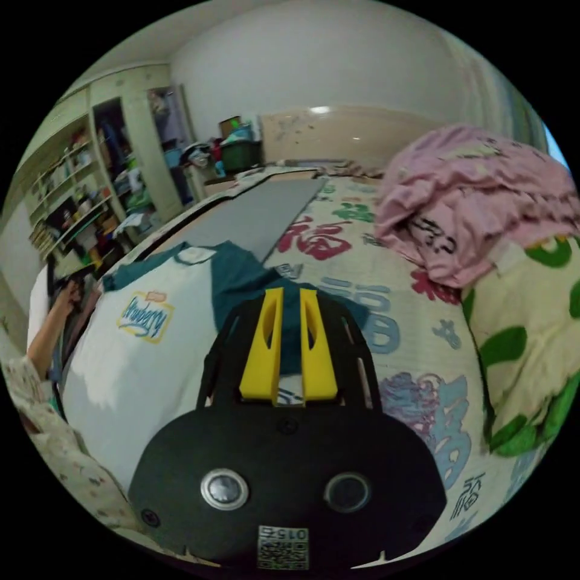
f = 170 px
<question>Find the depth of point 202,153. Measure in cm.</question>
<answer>About 247.5 cm.</answer>
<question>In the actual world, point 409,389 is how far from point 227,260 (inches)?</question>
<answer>Around 28.6 in.</answer>
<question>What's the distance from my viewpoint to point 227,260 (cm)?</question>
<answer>Roughly 65.0 cm.</answer>
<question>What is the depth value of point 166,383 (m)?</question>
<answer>0.351 m from the camera.</answer>
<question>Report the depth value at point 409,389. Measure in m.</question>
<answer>Looks like 0.296 m.</answer>
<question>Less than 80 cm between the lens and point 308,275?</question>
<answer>yes</answer>
